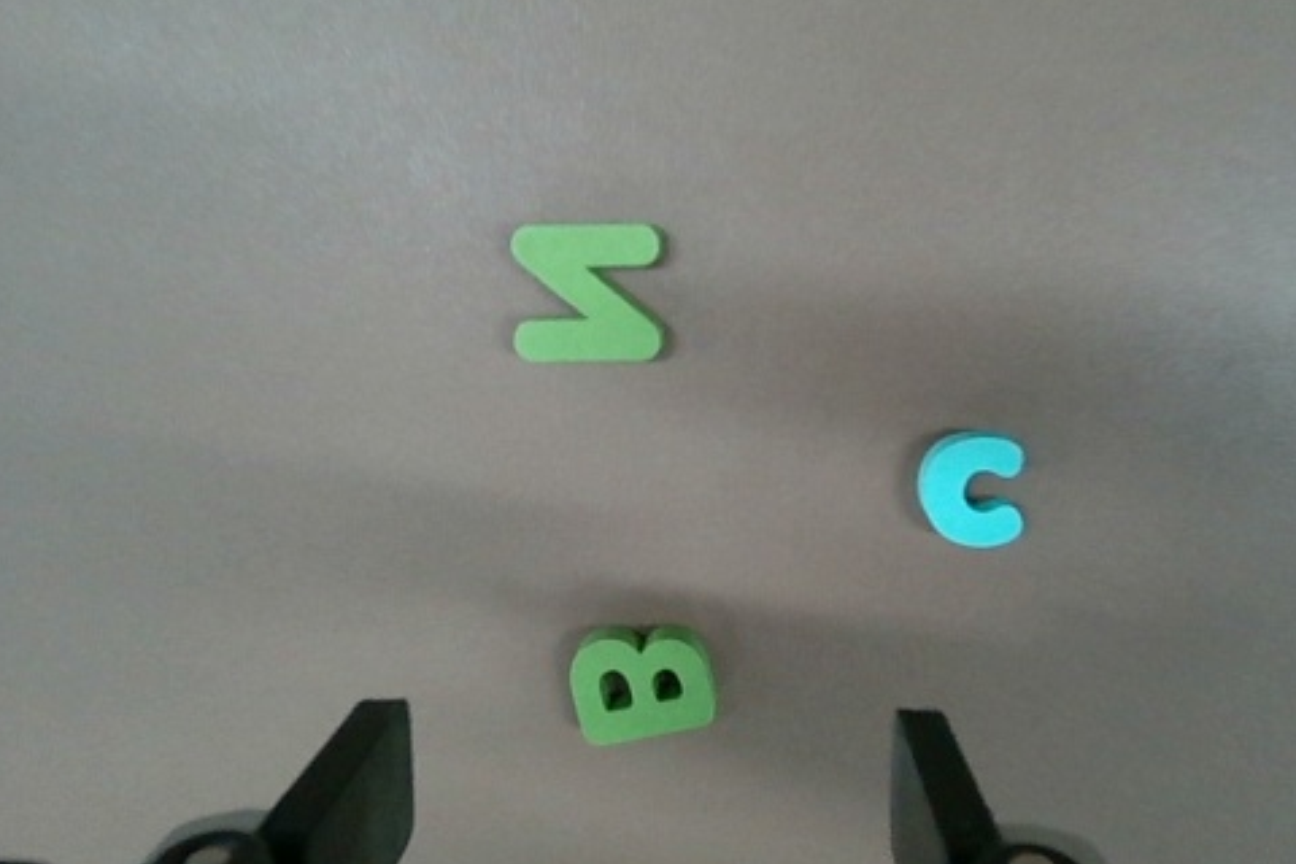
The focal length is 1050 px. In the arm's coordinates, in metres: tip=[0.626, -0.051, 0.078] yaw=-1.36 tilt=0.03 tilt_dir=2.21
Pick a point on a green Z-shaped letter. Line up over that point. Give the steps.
Green Z-shaped letter: pixel (565, 260)
Going straight down, the gripper lands at: (680, 618)
Gap right in the picture ≈ -0.021 m
Gap up in the picture ≈ 0.082 m
Picture right, in the arm's axes = (cos(yaw), sin(yaw)) = (cos(-1.36), sin(-1.36)) = (0.209, -0.978)
Picture up, in the arm's axes = (-sin(yaw), cos(yaw)) = (0.978, 0.209)
Move = gap right × picture right + gap up × picture up = -0.021 × (0.209, -0.978) + 0.082 × (0.978, 0.209) = (0.076, 0.038) m
Target = tip + move = (0.626, -0.051) + (0.076, 0.038) = (0.702, -0.013) m
Distance to move = √(0.076² + 0.038²) = 0.085 m
Already lined up (within 0.02 m)? 0.085 ≥ 0.02, so no
